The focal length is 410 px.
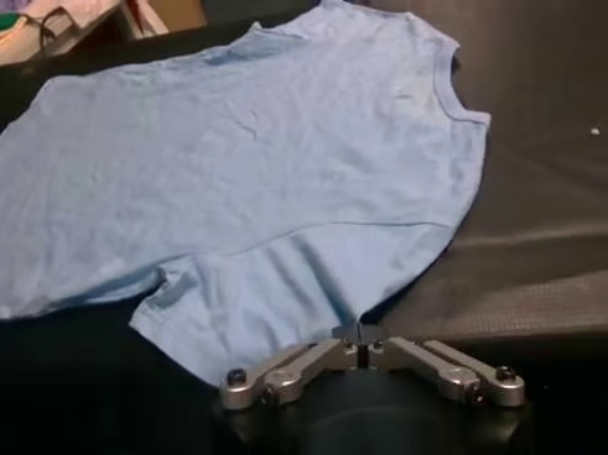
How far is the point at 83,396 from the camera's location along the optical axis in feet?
0.913

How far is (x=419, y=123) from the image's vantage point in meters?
0.371

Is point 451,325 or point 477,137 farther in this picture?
point 477,137

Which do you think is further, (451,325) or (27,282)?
(27,282)

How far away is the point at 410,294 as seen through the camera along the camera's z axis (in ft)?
0.854

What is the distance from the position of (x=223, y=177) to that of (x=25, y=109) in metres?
0.428

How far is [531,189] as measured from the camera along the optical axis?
0.291 m

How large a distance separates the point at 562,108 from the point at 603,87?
4.9 cm

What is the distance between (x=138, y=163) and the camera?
1.432 ft

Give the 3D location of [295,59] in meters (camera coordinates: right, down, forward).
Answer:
(-0.010, -0.211, 0.517)

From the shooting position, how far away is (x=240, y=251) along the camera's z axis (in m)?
0.316

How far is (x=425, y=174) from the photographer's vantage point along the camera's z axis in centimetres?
32.3

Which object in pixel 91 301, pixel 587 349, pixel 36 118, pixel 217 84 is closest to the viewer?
pixel 587 349

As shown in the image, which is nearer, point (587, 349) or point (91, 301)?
point (587, 349)

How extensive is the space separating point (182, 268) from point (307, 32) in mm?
403

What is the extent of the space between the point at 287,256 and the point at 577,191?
217 mm

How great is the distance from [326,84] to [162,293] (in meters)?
0.290

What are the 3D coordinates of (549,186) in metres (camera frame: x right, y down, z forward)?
(0.183, -0.031, 0.290)

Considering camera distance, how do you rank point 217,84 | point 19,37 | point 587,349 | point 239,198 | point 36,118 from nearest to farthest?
point 587,349 < point 239,198 < point 217,84 < point 36,118 < point 19,37

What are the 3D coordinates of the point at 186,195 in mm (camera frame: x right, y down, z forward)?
(-106, -29, 380)

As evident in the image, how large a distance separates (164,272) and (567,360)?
0.274 m

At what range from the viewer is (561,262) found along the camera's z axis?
0.807 ft

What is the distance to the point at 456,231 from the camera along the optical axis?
284 mm
